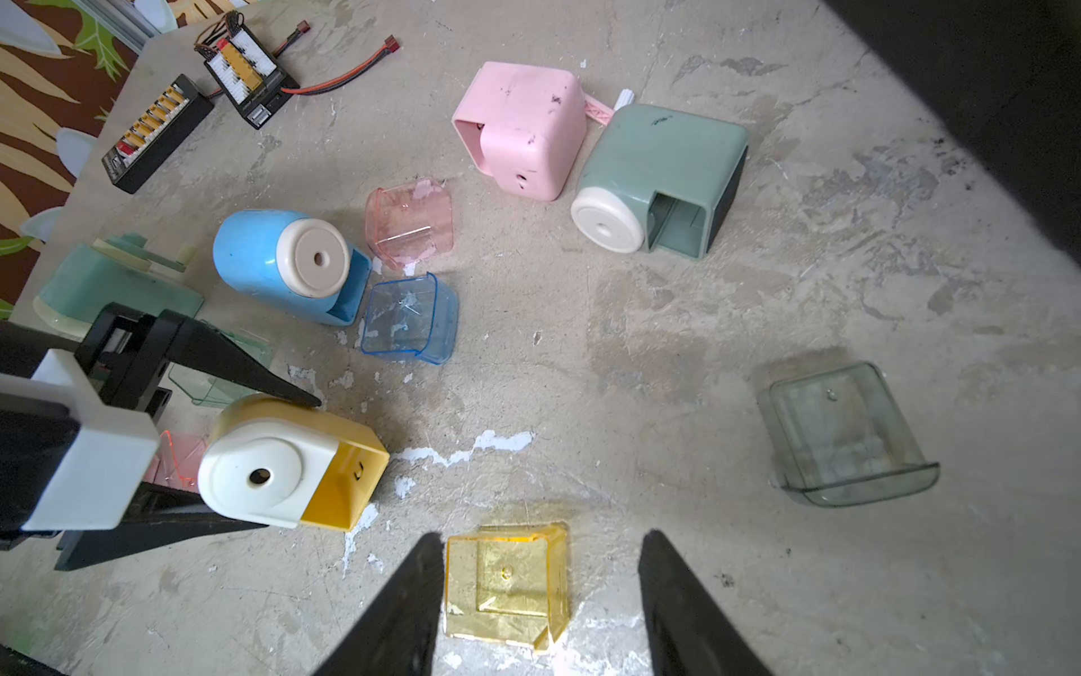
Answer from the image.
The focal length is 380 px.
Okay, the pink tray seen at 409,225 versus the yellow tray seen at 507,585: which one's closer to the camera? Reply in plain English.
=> Between the pink tray seen at 409,225 and the yellow tray seen at 507,585, the one more in the foreground is the yellow tray.
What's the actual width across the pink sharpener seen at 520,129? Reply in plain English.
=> To grasp the pink sharpener seen at 520,129, the gripper must open about 8.8 centimetres.
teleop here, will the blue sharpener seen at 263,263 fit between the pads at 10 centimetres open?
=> yep
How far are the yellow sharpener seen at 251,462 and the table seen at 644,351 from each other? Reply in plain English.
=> The estimated distance from the table seen at 644,351 to the yellow sharpener seen at 251,462 is 21.6 centimetres.
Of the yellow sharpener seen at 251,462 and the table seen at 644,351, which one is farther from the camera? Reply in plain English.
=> Between the table seen at 644,351 and the yellow sharpener seen at 251,462, the one lying at greater depth is the table.
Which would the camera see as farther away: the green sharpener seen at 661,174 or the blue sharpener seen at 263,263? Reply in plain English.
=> In terms of distance to the camera, between the green sharpener seen at 661,174 and the blue sharpener seen at 263,263 the larger belongs to the blue sharpener.
